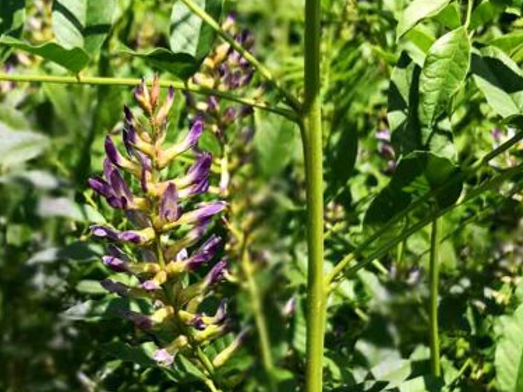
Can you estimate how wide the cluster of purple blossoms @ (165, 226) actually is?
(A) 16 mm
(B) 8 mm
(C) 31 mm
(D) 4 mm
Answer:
C
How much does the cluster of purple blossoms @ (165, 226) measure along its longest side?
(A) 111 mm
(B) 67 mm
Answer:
B
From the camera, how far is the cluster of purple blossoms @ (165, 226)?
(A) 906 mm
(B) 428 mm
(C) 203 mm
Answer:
B
